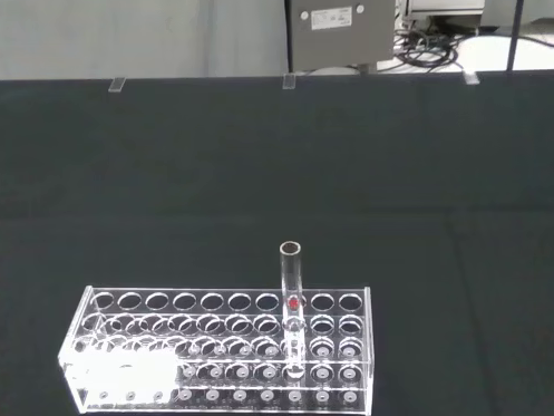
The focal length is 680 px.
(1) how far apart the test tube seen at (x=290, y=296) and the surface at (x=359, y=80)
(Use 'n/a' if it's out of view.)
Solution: About 0.58 meters, straight-line.
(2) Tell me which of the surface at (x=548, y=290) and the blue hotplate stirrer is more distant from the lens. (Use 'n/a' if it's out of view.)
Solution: n/a
